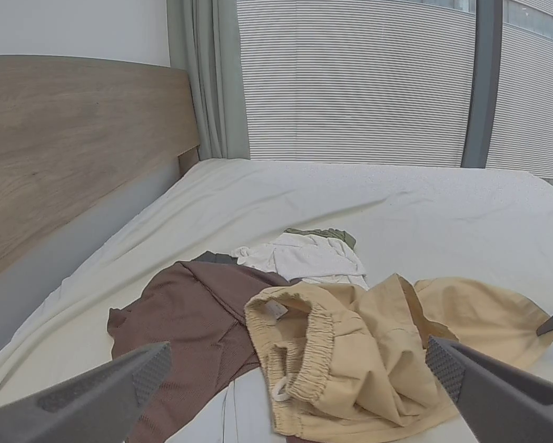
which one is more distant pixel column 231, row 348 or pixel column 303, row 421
Pixel column 231, row 348

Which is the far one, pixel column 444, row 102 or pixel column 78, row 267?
Pixel column 444, row 102

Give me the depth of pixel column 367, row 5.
114.4 centimeters

